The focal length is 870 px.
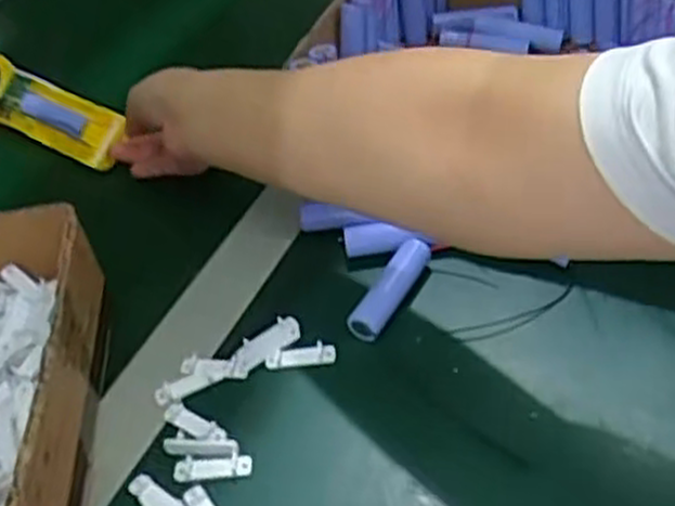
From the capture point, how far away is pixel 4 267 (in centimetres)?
48.9

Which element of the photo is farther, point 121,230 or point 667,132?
point 121,230

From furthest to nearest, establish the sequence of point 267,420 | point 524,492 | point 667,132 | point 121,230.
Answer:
point 121,230 > point 267,420 > point 524,492 > point 667,132

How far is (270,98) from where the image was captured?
17.37 inches

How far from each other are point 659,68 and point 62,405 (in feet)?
0.91

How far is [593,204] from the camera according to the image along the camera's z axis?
32.7 cm

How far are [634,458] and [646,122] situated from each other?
0.19 meters

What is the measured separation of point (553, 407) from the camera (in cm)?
43.0

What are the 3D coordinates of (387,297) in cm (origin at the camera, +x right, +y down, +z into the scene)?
(2.7, 2.3, 46.9)

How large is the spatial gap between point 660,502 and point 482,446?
0.08 m

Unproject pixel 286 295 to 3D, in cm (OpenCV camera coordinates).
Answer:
(-2.9, 2.3, 49.8)

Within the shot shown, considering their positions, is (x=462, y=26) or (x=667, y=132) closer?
(x=667, y=132)

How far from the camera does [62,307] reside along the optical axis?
41.5cm

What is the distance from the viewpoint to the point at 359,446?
430mm

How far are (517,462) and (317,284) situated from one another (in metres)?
0.15

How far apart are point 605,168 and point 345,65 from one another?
165mm

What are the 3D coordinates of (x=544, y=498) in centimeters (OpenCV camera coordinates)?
(9.3, 11.0, 39.7)

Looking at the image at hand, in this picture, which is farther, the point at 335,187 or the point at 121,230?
the point at 121,230

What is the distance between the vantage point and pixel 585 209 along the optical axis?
1.083 feet

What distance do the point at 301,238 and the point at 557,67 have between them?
0.23 m

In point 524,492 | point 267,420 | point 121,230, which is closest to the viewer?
point 524,492

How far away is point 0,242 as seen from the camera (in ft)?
1.58

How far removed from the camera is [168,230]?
60.6cm
